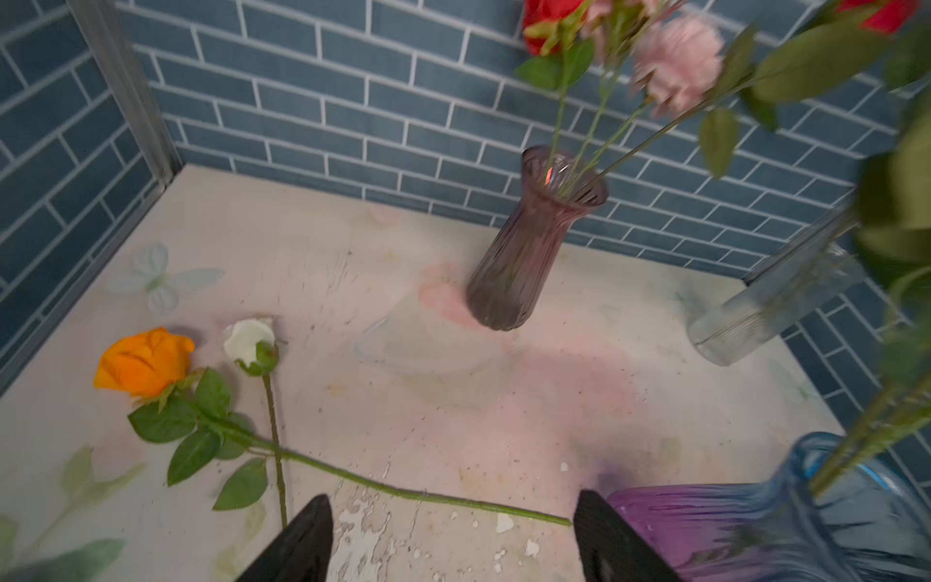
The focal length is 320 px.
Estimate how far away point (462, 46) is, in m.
0.438
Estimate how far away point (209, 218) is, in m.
0.479
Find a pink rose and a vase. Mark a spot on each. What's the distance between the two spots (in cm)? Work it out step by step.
Pink rose: at (677, 61), depth ≈ 28.0 cm
Vase: at (509, 277), depth ≈ 42.8 cm
Offset in the image plane ≈ 20.0 cm
Depth offset = 42.8 − 28.0 = 14.8 cm
Distance = √(offset in the image plane² + depth offset²) = √(20.0² + 14.8²) = 24.9 cm
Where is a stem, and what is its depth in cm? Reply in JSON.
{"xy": [266, 379], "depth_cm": 36.6}
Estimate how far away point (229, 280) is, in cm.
42.9
